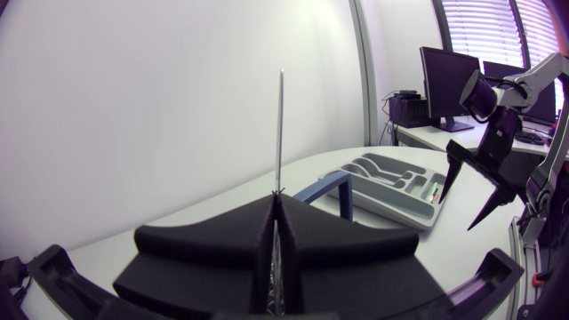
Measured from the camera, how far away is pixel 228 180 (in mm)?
725

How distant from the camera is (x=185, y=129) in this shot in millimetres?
600

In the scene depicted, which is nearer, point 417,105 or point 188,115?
point 188,115

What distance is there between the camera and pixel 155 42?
48.1cm

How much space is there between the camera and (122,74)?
433 millimetres

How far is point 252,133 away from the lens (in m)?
0.772

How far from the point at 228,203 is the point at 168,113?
340 millimetres

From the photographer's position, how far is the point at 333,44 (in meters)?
1.066

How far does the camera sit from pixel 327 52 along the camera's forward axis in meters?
1.034

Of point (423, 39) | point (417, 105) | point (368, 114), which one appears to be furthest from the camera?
point (423, 39)

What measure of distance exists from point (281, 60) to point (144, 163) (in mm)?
671

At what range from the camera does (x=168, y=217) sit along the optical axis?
1.800 ft

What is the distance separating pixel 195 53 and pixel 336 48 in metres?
0.861

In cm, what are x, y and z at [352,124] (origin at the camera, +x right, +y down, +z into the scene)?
(51.0, -14.1, 127.7)

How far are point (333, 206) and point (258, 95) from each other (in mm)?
495

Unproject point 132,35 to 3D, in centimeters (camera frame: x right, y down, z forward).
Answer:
(-43.3, -33.0, 42.2)

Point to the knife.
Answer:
(279, 133)
